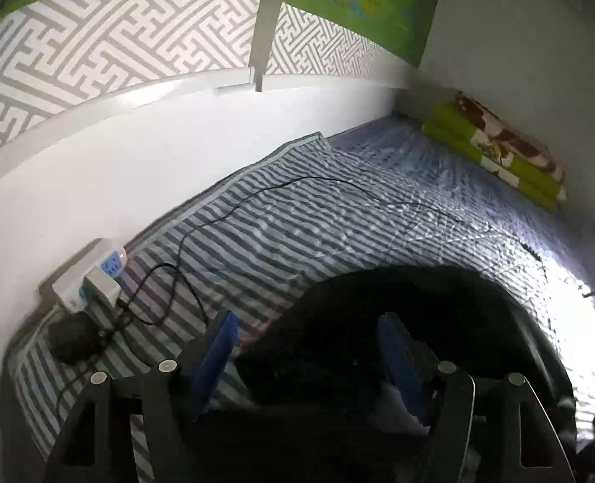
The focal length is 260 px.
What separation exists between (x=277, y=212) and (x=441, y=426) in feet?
1.319

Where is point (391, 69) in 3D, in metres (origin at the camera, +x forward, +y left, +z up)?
(0.796, -0.355, 0.672)

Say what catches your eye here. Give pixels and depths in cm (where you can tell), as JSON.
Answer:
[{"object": "black garment", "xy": [432, 295]}, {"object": "black adapter", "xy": [71, 337]}, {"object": "folded green blanket", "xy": [495, 148], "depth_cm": 88.5}, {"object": "black cable", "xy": [292, 181]}, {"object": "striped bed sheet", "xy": [306, 220], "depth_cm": 42.5}, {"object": "white power strip", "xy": [90, 278], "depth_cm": 23.4}]

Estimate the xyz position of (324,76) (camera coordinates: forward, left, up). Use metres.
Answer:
(0.468, -0.054, 0.349)

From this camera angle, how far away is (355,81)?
0.600 metres

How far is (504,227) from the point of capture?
1.826ft

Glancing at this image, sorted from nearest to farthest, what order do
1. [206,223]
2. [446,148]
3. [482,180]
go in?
[206,223] < [482,180] < [446,148]

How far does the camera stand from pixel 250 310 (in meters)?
0.292

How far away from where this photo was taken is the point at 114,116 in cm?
22.5

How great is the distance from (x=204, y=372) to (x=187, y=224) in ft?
1.120

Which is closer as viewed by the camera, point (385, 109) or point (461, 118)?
point (461, 118)

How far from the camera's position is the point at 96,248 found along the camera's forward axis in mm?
264

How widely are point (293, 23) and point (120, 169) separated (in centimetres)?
33.3

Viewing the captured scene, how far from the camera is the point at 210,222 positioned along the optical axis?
38.7 centimetres

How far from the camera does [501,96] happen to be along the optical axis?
97.2cm

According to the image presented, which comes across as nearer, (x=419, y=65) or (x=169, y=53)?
(x=169, y=53)

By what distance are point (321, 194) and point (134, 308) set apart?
37.6 cm

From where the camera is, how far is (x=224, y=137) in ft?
1.371
